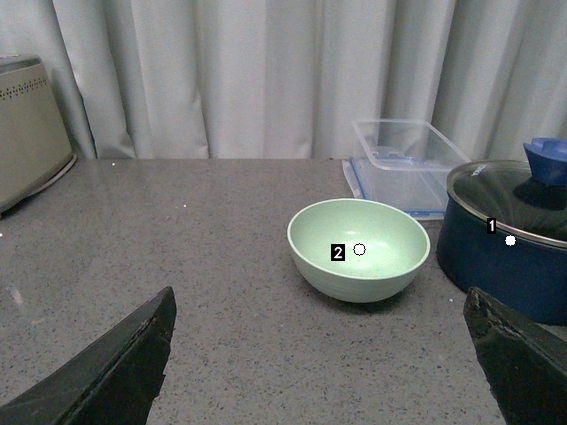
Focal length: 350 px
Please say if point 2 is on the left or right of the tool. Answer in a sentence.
To grasp point 2, the jaws have to slide right.
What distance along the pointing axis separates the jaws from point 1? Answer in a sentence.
The remaining forward travel before the fingers are even with point 1 is 17.4 centimetres.
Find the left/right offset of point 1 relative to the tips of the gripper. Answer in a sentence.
The lateral offset of point 1 from the gripper fingertips is 18.5 centimetres to the right.
